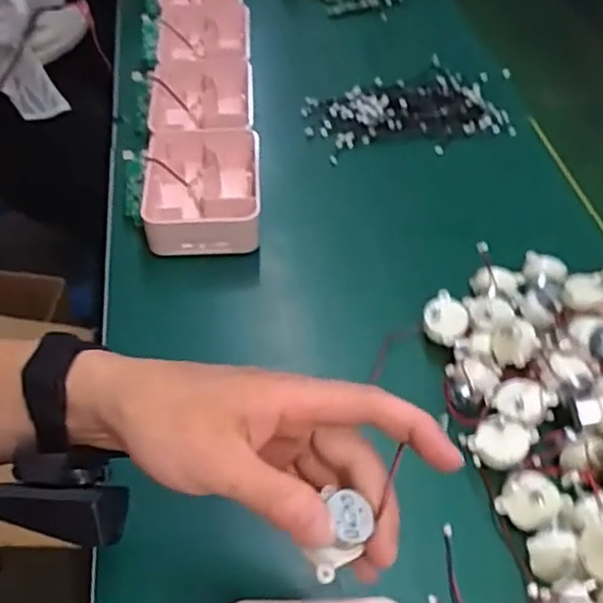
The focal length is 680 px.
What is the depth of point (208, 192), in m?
0.60
